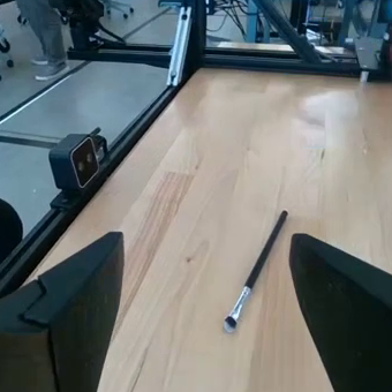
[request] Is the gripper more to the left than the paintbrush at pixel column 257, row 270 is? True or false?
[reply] True
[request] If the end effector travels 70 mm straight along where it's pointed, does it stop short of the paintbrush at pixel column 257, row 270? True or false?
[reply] True
